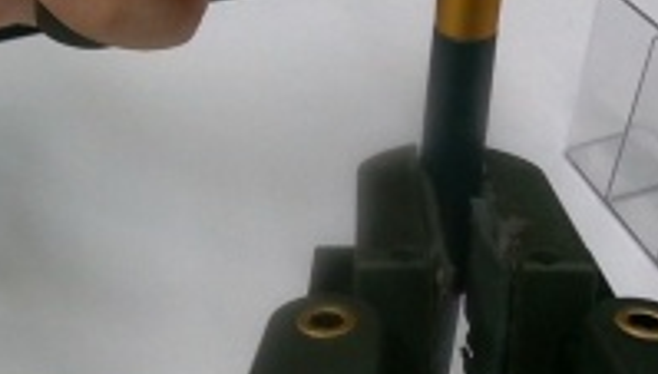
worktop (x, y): 173,230
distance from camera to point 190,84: 43.8cm.
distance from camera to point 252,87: 43.1cm.
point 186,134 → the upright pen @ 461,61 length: 33.3cm.
